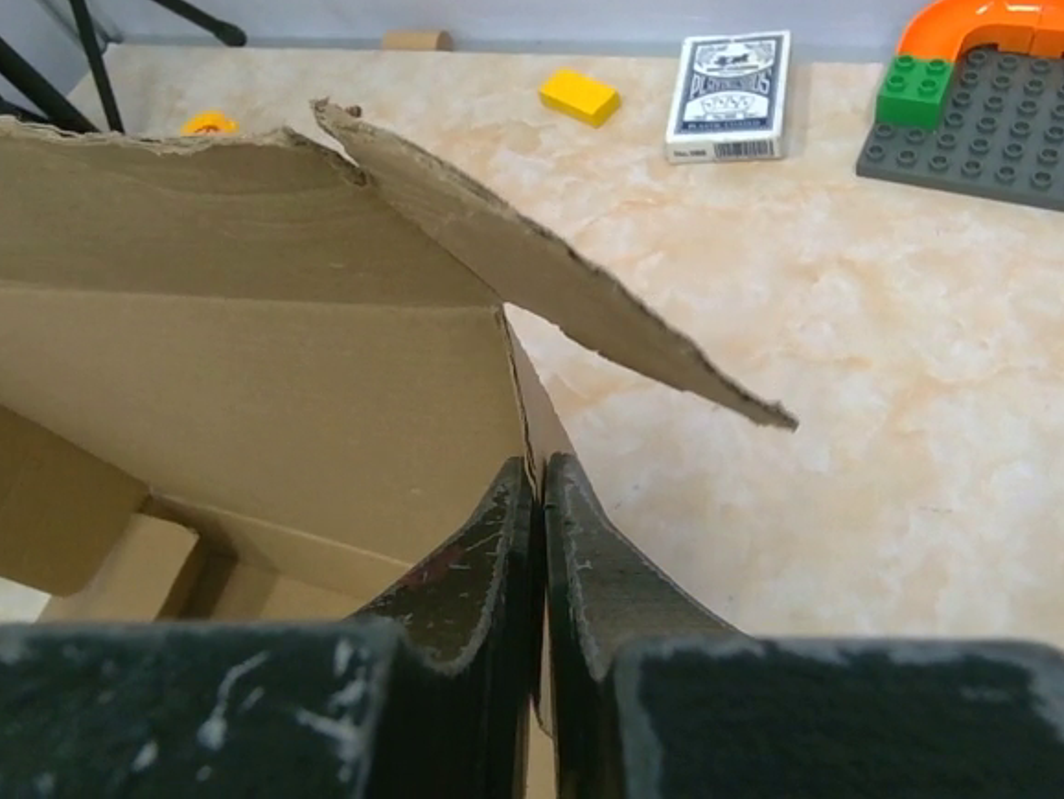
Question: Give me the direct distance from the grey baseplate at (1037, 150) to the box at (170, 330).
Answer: 0.410 m

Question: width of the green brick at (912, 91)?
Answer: 0.032 m

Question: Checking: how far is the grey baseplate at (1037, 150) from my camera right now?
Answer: 0.402 m

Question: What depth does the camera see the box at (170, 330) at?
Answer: 0.188 m

